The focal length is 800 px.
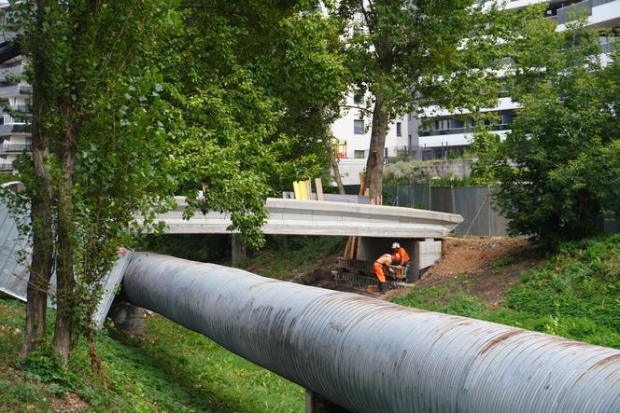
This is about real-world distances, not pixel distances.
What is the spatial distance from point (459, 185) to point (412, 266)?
18.1 ft

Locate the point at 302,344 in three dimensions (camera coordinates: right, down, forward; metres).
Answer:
(-0.07, 1.43, 8.28)

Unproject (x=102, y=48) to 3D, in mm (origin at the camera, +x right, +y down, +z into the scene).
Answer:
(-2453, -1874, 9469)

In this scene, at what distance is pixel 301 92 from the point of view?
20.2 meters

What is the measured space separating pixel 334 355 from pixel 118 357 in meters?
6.26

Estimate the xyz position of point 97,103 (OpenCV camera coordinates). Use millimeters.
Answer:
(-2415, -1168, 9117)

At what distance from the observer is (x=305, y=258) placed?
3028 centimetres

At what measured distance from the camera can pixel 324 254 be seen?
2988cm

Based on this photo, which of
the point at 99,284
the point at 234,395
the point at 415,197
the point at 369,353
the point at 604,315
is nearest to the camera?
the point at 369,353

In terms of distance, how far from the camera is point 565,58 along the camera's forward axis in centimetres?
2277

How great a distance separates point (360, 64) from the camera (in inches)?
998

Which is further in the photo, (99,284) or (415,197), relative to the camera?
(415,197)

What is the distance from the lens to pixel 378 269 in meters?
22.3

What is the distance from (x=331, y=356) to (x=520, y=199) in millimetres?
12544

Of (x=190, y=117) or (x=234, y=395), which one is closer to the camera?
(x=234, y=395)

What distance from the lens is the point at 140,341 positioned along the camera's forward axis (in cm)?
1591

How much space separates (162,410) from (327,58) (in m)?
10.8

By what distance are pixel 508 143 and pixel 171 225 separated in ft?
27.8

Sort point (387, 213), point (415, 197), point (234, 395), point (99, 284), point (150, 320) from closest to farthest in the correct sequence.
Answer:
point (99, 284), point (234, 395), point (150, 320), point (387, 213), point (415, 197)

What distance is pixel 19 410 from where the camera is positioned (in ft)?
25.1

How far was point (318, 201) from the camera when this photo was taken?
2256 centimetres

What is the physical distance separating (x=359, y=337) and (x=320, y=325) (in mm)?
777

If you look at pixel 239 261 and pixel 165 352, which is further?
pixel 239 261
